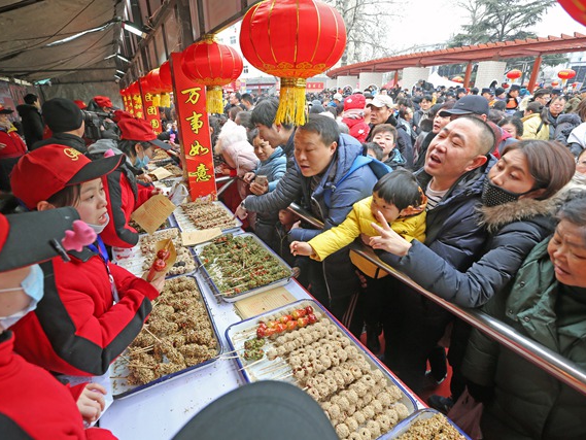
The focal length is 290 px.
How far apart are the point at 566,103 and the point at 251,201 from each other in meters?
13.1

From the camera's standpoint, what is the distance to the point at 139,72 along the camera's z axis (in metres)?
11.5

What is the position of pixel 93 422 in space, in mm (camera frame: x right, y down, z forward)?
(-978, 991, 1411)

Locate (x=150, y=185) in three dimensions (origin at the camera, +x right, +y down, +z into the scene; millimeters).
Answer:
(-2153, -515, 4392)

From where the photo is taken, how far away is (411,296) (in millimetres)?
2681

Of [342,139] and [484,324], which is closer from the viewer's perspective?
[484,324]

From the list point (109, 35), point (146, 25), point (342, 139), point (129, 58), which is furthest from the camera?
point (129, 58)

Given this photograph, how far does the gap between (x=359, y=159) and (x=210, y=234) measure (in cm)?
202

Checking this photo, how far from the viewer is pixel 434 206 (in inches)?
90.9

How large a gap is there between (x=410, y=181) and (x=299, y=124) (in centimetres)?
117

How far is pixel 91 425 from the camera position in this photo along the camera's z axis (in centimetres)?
143

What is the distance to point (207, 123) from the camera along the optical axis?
491cm

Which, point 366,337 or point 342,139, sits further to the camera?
point 366,337

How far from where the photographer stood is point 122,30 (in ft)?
33.7

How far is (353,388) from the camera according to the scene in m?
1.94

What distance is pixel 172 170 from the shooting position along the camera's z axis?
7.09 metres

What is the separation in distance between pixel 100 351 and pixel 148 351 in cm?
67

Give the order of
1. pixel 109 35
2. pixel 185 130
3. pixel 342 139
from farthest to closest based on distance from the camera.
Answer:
pixel 109 35 → pixel 185 130 → pixel 342 139

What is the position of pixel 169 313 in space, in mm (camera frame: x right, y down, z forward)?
(-1037, 783, 2436)

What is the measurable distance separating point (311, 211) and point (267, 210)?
645mm

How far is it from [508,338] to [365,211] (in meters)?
1.19

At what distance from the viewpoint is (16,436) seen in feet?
2.77

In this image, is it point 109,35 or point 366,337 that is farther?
point 109,35
